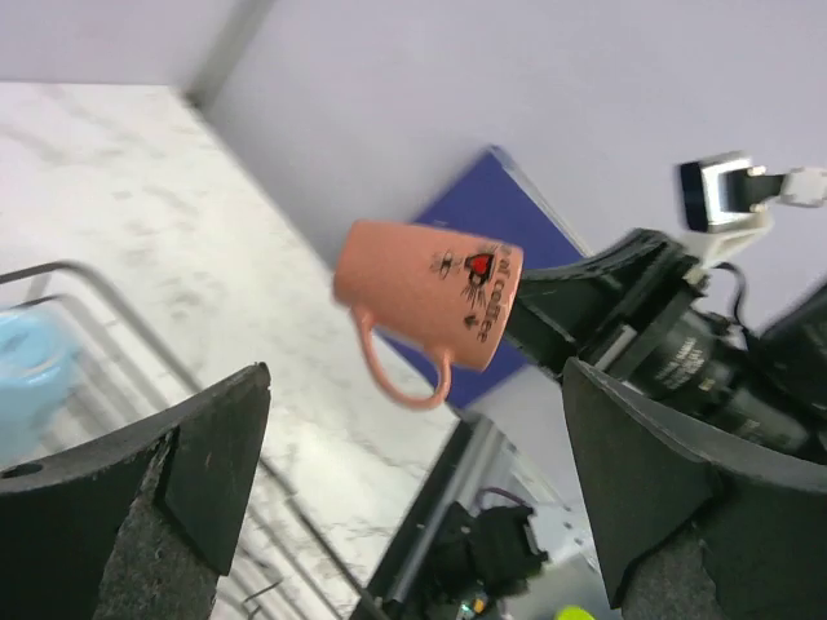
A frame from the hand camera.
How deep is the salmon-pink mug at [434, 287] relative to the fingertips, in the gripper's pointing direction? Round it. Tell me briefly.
Still 8cm.
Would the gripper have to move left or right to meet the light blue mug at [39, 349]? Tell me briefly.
Left.
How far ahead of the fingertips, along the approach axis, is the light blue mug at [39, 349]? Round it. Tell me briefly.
Around 11cm to go.
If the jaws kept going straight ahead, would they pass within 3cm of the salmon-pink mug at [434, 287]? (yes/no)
No
